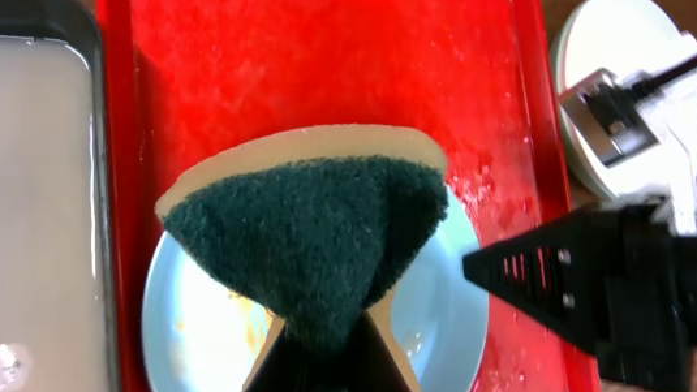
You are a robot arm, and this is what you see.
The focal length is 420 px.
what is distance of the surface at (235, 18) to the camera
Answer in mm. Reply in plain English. Around 233 millimeters.
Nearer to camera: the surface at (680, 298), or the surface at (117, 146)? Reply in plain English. It's the surface at (680, 298).
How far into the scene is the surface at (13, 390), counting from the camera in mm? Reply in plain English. It's about 176 millimeters away.
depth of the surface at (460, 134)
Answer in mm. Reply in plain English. Close to 294 millimeters.
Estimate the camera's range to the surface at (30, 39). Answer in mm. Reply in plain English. It's roughly 189 millimeters from the lens.
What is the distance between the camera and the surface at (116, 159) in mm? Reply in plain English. The depth is 196 millimeters.
